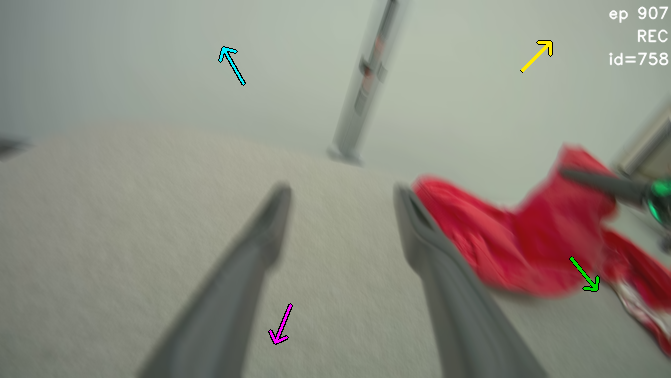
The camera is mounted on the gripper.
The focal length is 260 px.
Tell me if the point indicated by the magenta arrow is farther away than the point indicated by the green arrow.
no
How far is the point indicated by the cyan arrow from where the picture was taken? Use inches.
24.3in
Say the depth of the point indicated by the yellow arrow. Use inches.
26.1in
